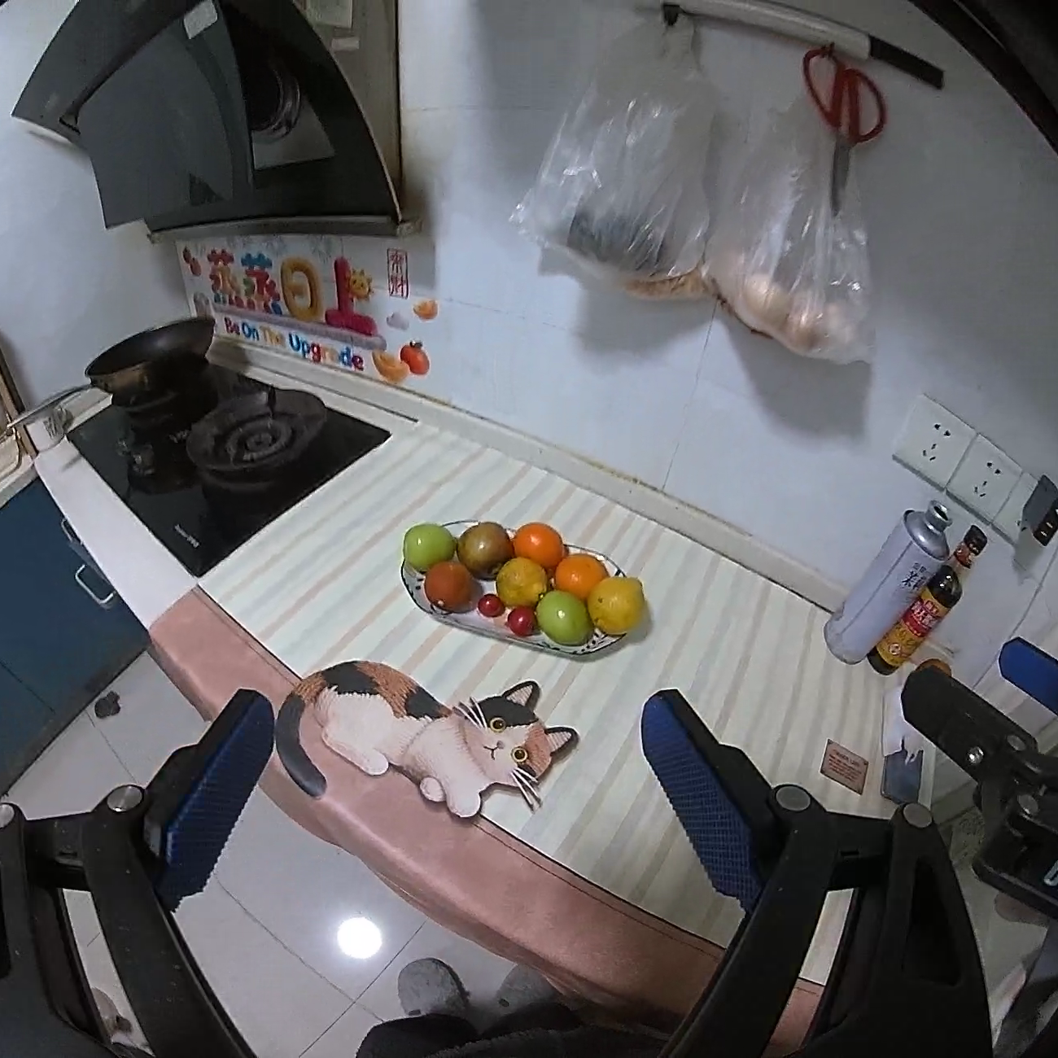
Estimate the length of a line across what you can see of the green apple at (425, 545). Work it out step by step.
Real size ≈ 5.9 cm
Opposite edges: (404, 557), (449, 533)
Size in pixels = sqrt((449 - 404)^2 + (557 - 533)^2) = 51 px
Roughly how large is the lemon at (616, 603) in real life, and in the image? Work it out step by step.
Real size ≈ 6.1 cm
Opposite edges: (616, 576), (616, 634)
Size in pixels = 634 - 576 = 58 px
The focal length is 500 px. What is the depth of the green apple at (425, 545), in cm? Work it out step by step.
Distance from the camera = focal length * real size / size in pixels = 500 * 5.9 / 51 = 57.8 cm
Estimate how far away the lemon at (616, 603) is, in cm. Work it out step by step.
Distance from the camera = focal length * real size / size in pixels = 500 * 6.1 / 58 = 52.6 cm
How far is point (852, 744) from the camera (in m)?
0.43
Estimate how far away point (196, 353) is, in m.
0.88
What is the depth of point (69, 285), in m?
0.80
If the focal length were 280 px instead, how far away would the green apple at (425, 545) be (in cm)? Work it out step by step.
Distance from the camera = focal length * real size / size in pixels = 280 * 5.9 / 51 = 32.4 cm
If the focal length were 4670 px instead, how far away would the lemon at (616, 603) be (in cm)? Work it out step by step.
Distance from the camera = focal length * real size / size in pixels = 4670 * 6.1 / 58 = 491.2 cm
